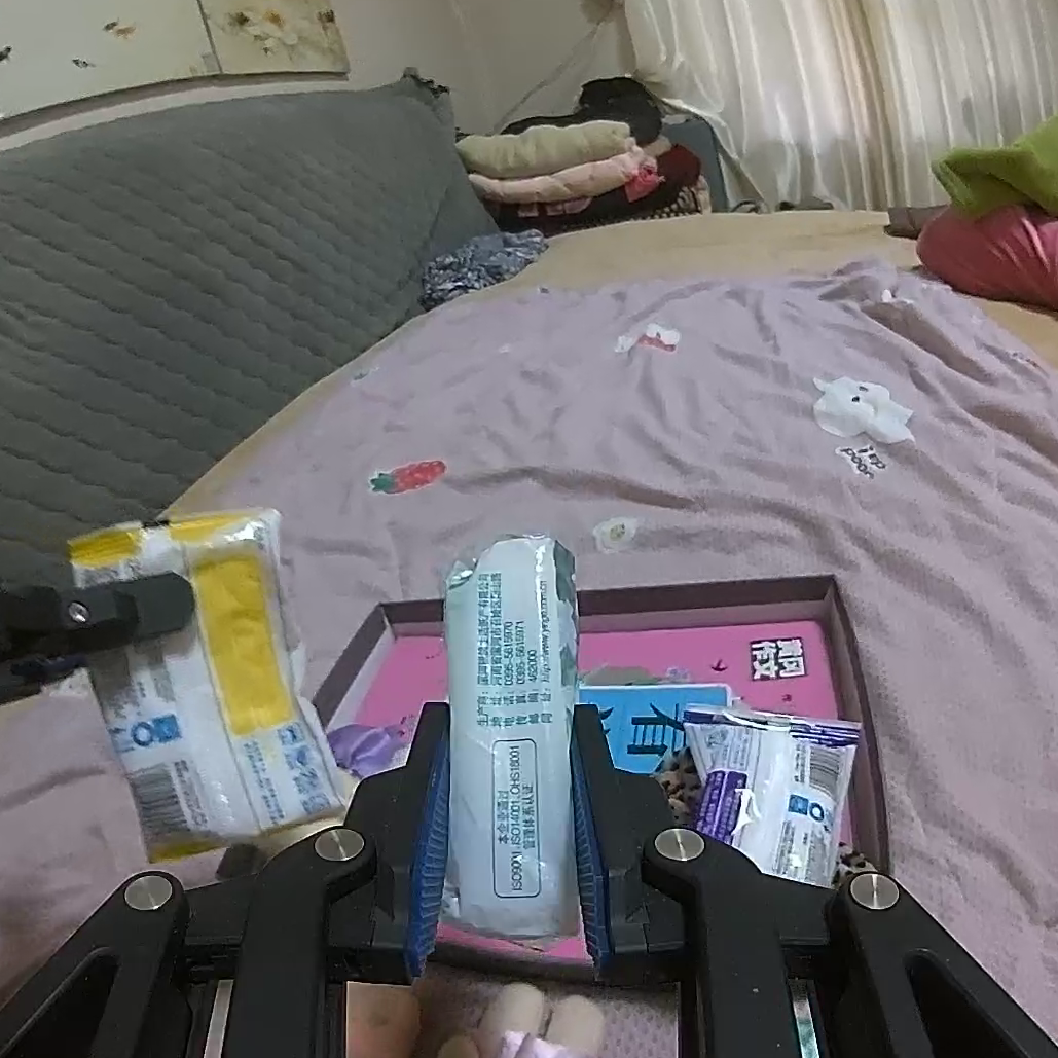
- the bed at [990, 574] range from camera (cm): 32.0
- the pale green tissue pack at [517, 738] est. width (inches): 0.8
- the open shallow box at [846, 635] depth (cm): 30.5
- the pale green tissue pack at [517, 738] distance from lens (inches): 4.2
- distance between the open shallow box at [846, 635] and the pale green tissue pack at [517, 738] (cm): 26.6
